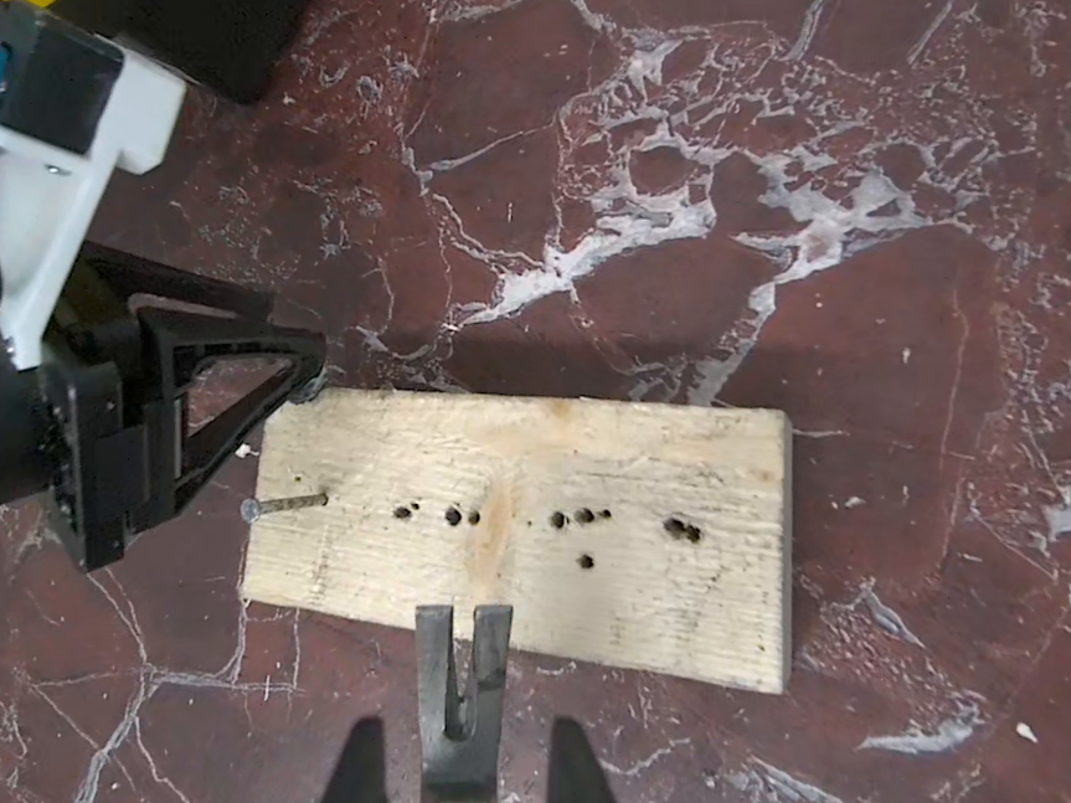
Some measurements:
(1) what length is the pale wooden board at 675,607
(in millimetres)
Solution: 200mm or so.
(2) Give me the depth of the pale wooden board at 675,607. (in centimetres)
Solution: Roughly 26.5cm from the viewpoint.
